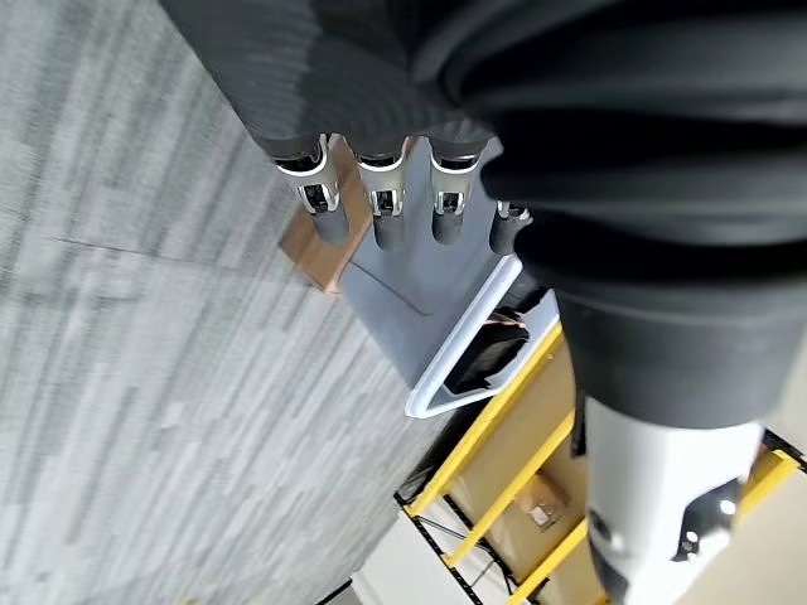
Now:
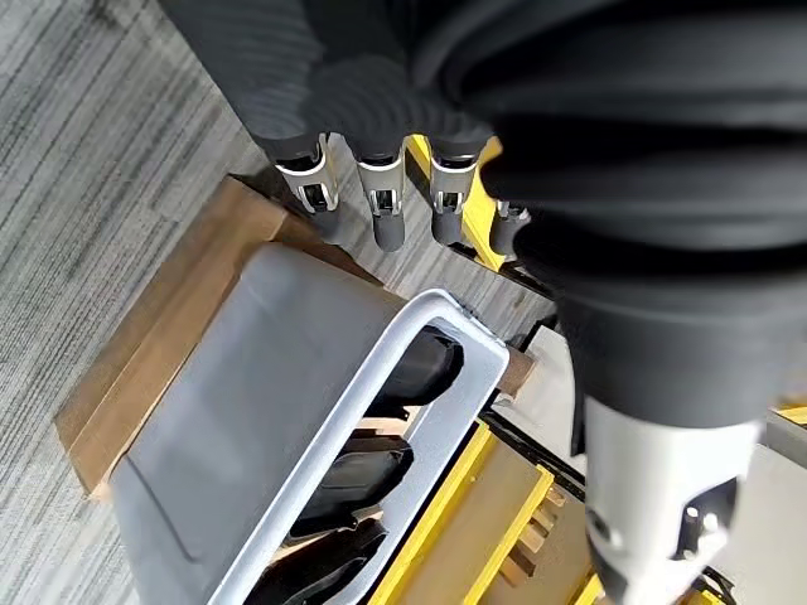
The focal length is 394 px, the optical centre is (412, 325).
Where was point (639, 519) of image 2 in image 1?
on the gripper
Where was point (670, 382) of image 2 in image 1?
on the gripper
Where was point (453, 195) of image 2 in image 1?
on the gripper
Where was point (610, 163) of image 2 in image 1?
on the gripper
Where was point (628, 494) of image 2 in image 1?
on the gripper
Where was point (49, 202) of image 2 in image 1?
hidden
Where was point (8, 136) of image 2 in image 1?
out of view
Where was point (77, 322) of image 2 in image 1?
hidden
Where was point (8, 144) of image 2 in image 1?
out of view
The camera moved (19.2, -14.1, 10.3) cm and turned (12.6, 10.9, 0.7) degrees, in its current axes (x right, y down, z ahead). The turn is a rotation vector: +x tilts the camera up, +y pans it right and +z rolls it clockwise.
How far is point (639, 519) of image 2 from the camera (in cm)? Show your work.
Match in image 1: it moves with the camera, so can't triangulate
Depth by eye ~ 8.7 cm
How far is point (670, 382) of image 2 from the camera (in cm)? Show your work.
Match in image 1: it moves with the camera, so can't triangulate
Depth by eye ~ 6.8 cm
